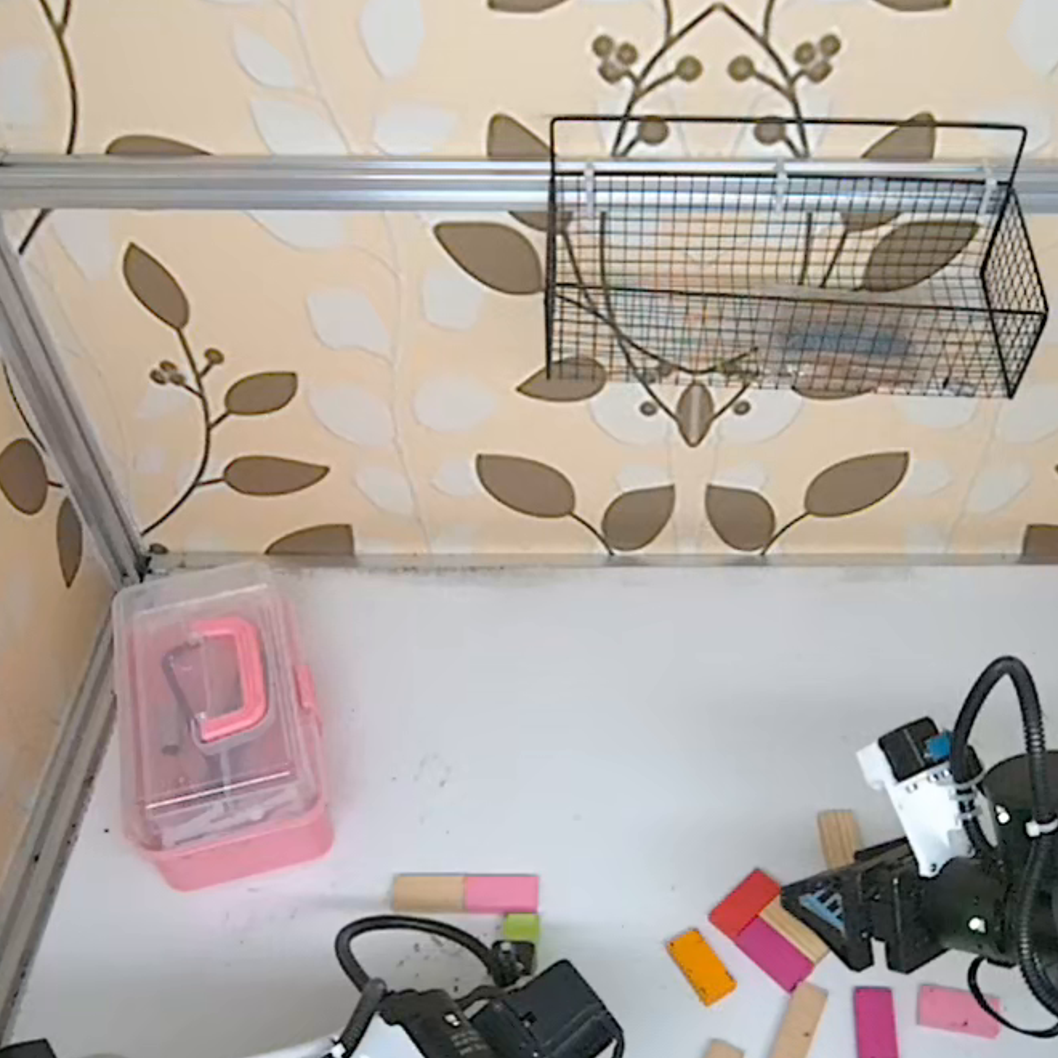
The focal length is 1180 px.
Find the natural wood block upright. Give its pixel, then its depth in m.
(802, 1012), 0.917 m
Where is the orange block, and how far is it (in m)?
(710, 981), 0.932 m
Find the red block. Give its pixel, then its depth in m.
(733, 911), 0.968 m
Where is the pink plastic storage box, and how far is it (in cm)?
(220, 710), 96.0 cm
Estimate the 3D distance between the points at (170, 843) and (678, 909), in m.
0.41
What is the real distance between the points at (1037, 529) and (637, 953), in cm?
63.3
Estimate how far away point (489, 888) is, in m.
0.98
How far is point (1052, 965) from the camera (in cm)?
62.3
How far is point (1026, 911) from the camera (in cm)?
63.0
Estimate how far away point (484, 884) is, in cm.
98.5
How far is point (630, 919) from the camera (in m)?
0.97
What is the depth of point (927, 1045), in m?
0.91
